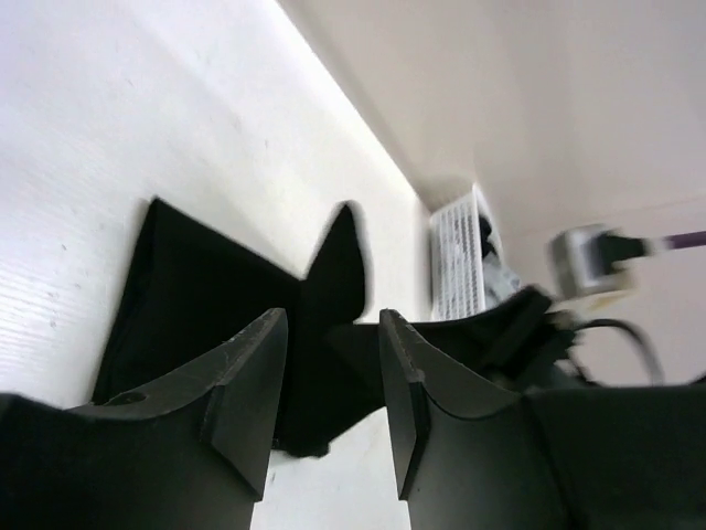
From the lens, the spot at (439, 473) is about 0.068 m away.
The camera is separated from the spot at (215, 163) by 0.376 m.
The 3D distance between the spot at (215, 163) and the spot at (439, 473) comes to 0.357 m.
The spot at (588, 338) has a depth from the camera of 0.844 m.
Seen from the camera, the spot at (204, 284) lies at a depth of 0.338 m.
